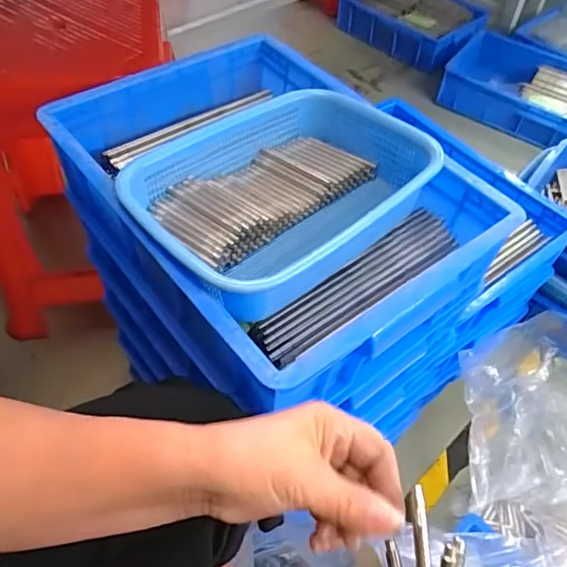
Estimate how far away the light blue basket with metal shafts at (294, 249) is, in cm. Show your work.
Endpoints: (182, 265), (393, 118)
Real span ~ 25.4 cm
Span in pixels = sqrt((393 - 182)**2 + (265 - 118)**2) = 257 px
Focal length ~ 530 px
Depth = focal length * real span / span in pixels = 530 * 25.4 / 257 = 52.4 cm
